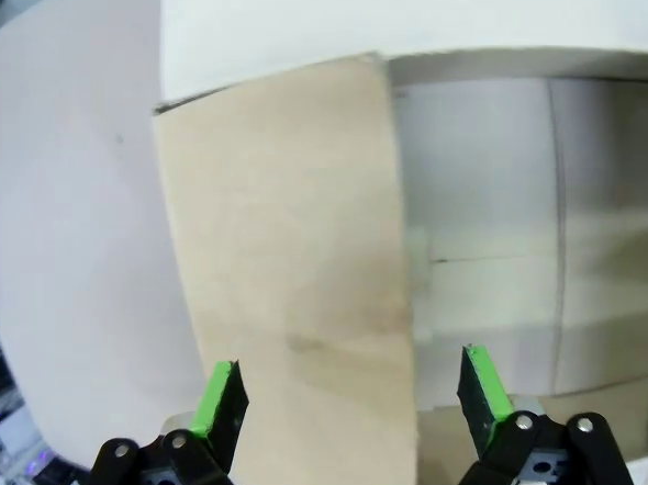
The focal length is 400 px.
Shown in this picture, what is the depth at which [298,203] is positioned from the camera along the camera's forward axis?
0.138m

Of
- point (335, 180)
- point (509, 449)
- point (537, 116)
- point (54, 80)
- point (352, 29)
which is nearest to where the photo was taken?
point (509, 449)

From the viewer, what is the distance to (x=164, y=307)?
1.078 feet

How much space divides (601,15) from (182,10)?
20.7cm

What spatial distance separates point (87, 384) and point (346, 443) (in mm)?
373

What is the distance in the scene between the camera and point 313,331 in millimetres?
149

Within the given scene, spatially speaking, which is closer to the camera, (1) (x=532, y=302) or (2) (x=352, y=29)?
(2) (x=352, y=29)

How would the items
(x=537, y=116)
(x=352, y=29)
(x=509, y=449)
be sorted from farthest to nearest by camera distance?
1. (x=537, y=116)
2. (x=352, y=29)
3. (x=509, y=449)

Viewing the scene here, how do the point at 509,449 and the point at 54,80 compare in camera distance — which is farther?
the point at 54,80

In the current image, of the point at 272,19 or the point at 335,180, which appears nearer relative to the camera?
the point at 335,180

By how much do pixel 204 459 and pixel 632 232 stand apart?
30.4cm

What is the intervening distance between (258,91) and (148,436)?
1.345 feet

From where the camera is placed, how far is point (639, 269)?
23.9 cm

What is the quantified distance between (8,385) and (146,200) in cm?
181.4

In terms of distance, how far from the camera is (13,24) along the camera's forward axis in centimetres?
28.7

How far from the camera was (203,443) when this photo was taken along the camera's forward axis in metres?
0.097

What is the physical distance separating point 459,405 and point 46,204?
0.422m

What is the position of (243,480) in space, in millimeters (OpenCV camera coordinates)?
(-50, 149, 217)

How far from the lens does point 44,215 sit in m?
0.333

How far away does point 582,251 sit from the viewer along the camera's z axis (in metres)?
0.247

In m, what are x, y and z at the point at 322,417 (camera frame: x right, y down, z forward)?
(-0.001, 0.075, 0.159)

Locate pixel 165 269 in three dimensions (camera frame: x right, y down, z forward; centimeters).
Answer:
(-13.3, 2.3, 31.7)

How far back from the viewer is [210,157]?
159 millimetres
